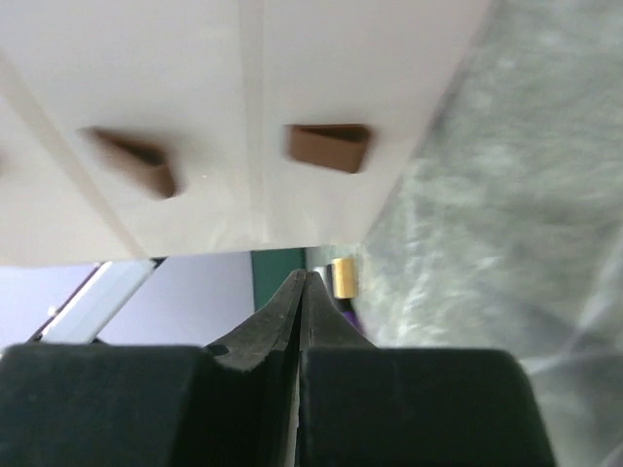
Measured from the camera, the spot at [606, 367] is 86 millimeters away.
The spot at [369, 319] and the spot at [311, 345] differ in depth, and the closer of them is the spot at [311, 345].
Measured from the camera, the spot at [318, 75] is 135 millimeters away.
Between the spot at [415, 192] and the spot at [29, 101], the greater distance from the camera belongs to the spot at [415, 192].
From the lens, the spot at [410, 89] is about 146 millimeters away.
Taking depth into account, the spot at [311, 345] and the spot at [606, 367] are 69 millimeters apart.
